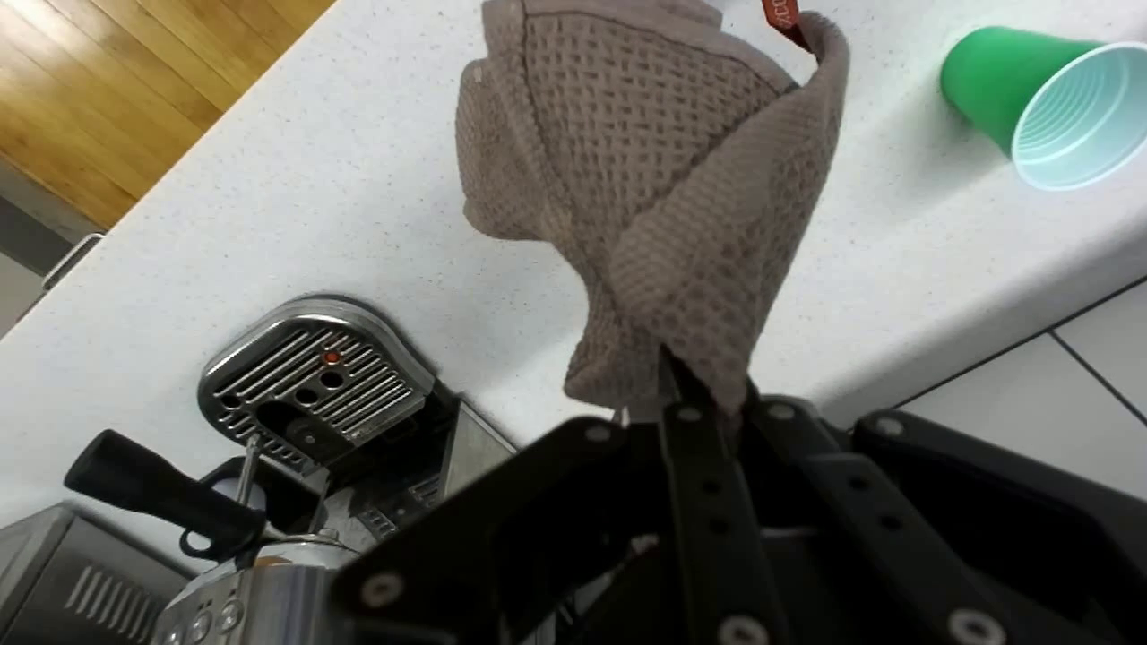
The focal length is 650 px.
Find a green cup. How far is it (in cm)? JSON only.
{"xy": [1053, 108], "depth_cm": 43.9}
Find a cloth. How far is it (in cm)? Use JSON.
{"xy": [647, 141], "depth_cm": 14.9}
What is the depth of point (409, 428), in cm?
61.7
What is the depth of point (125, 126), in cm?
130.3
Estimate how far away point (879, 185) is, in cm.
54.0
